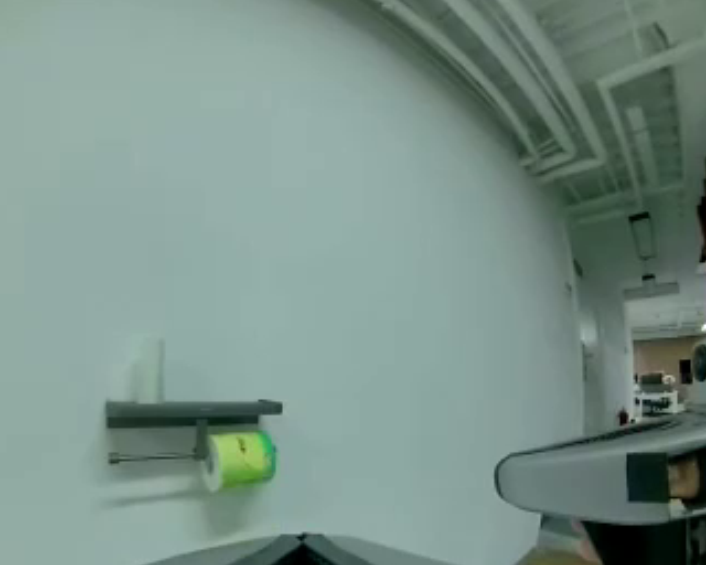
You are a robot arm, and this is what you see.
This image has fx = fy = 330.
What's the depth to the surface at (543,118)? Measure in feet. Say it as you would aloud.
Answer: Six feet.
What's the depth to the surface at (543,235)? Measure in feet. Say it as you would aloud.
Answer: Seven feet.
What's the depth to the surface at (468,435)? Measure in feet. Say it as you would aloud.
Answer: Three feet.
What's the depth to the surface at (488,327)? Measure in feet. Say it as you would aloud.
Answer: Four feet.
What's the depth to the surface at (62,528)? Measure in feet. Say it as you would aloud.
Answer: One foot.
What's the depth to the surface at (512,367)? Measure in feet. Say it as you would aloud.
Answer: Five feet.
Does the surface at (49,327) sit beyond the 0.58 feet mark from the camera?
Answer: Yes.
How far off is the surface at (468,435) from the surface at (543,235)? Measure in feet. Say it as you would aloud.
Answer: Five feet.
